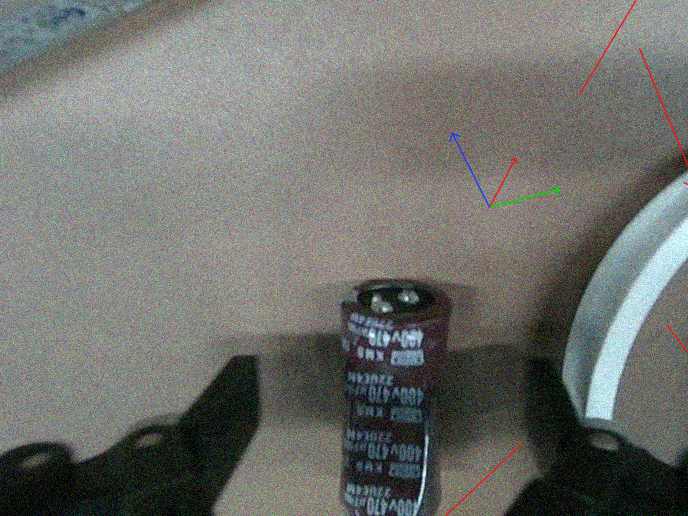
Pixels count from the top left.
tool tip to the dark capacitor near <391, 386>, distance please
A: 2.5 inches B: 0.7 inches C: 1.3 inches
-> C
